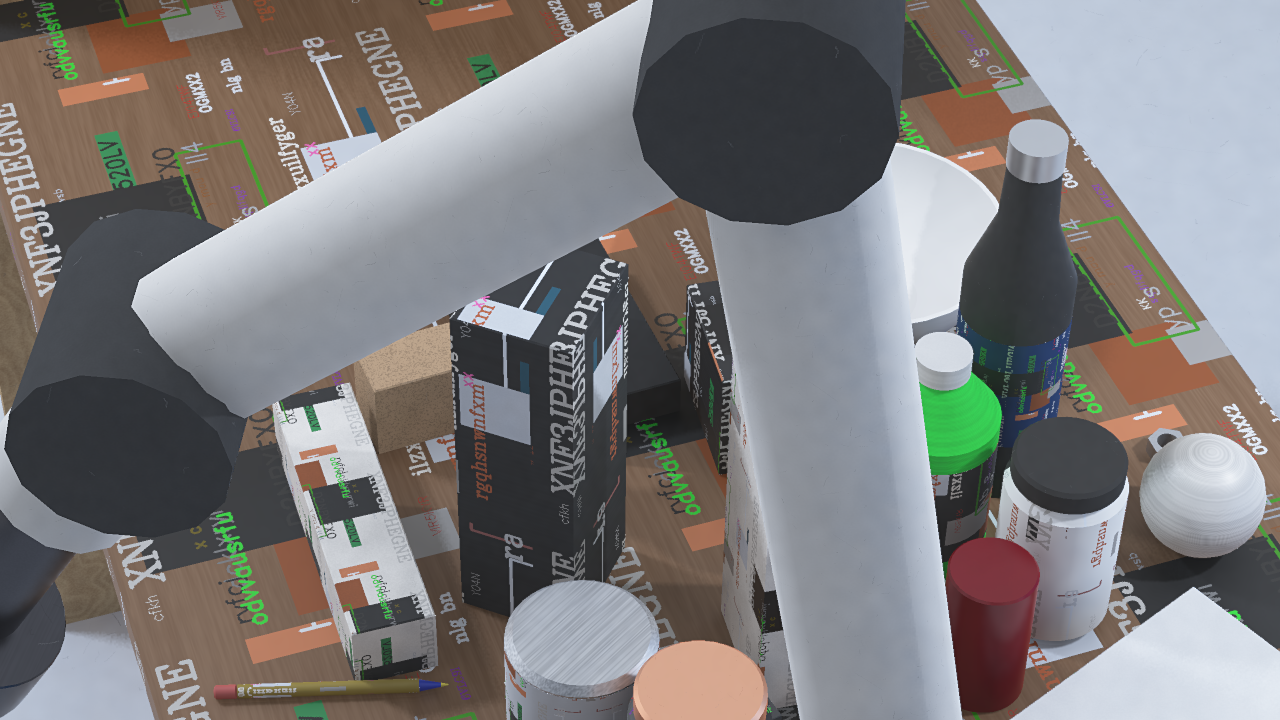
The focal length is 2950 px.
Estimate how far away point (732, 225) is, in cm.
92.5
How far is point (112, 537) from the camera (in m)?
1.067
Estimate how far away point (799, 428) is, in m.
0.976
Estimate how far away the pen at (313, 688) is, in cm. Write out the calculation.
Actual span ≈ 11.9 cm
Endpoints: (214, 692), (447, 684)
Span in pixels = √((447 - 214)² + (692 - 684)²) = 233 px
Depth = focal length × actual span / span in pixels = 2950 × 11.9 / 233 = 150.7 cm
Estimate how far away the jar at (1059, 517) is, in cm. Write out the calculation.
Actual span ≈ 12.0 cm
Endpoints: (1038, 638), (1078, 418)
Span in pixels = √((1078 - 1038)² + (638 - 418)²) = 224 px
Depth = focal length × actual span / span in pixels = 2950 × 12.0 / 224 = 158.0 cm
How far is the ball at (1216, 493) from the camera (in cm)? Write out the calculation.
Actual span ≈ 6.5 cm
Endpoints: (1141, 504), (1264, 486)
Span in pixels = √((1264 - 1141)² + (504 - 486)²) = 124 px
Depth = focal length × actual span / span in pixels = 2950 × 6.5 / 124 = 154.6 cm
